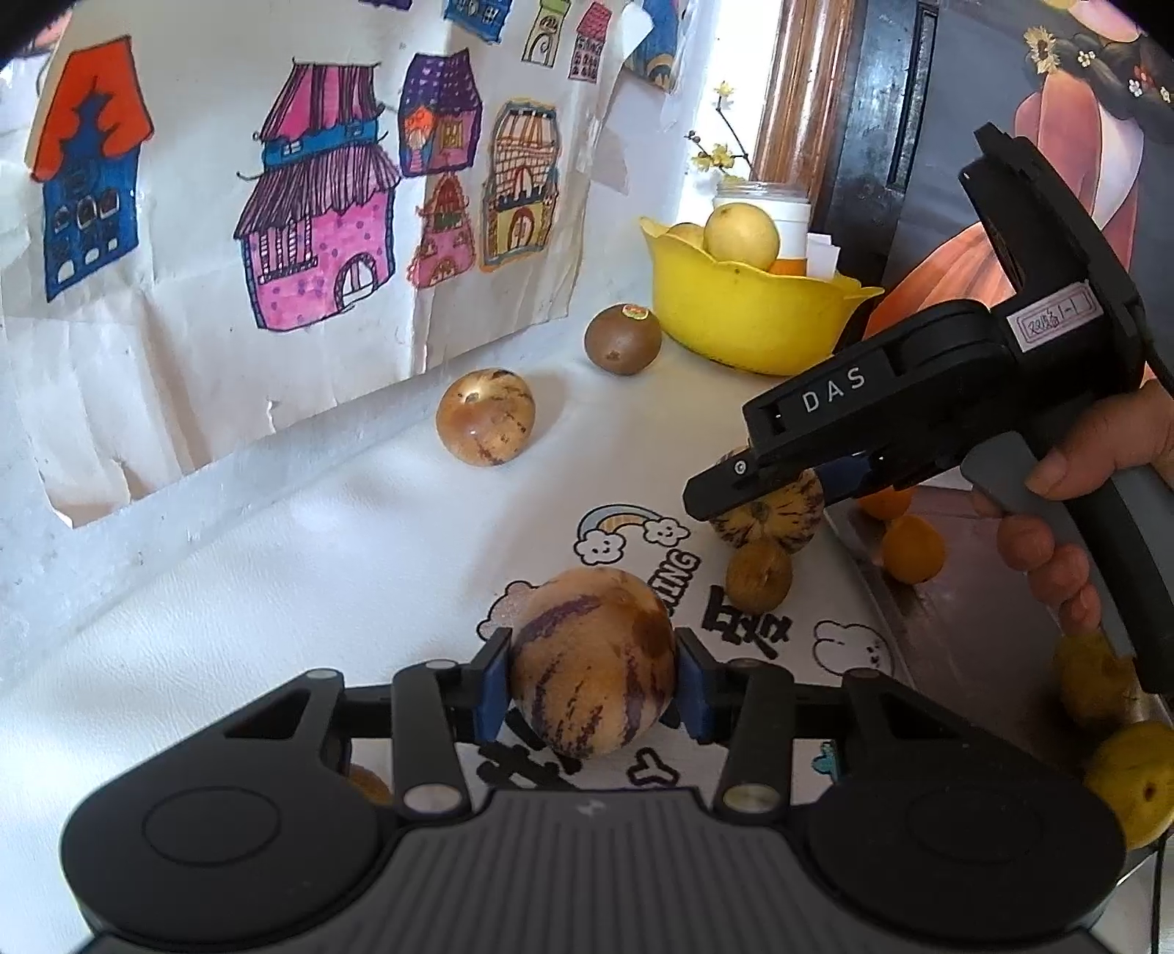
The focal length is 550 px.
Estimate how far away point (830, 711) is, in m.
0.089
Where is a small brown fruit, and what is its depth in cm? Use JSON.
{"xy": [621, 343], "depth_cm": 36.8}
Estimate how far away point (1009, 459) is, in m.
0.142
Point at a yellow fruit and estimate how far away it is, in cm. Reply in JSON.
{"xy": [739, 233], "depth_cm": 33.3}
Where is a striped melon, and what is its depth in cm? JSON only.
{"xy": [789, 514], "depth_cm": 21.0}
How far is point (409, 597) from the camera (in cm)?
19.0
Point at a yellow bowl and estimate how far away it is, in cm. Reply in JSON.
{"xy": [752, 319], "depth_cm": 38.3}
